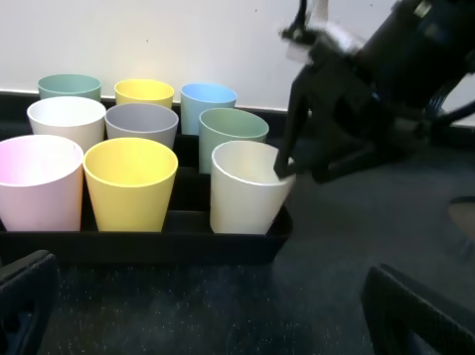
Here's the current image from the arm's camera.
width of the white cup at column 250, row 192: 6.4 cm.
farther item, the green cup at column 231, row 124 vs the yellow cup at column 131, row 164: The green cup.
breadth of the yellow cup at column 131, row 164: 6.2 cm.
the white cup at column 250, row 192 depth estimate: 25.1 cm.
